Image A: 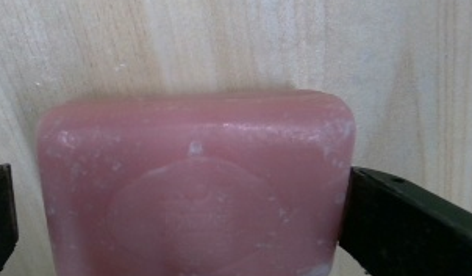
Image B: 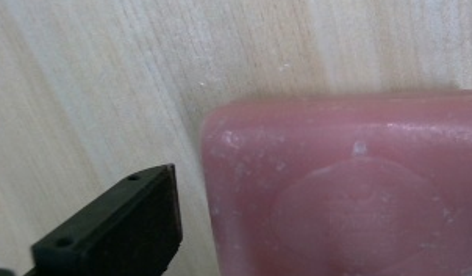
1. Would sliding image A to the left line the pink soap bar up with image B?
no
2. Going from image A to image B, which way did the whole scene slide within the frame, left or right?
right
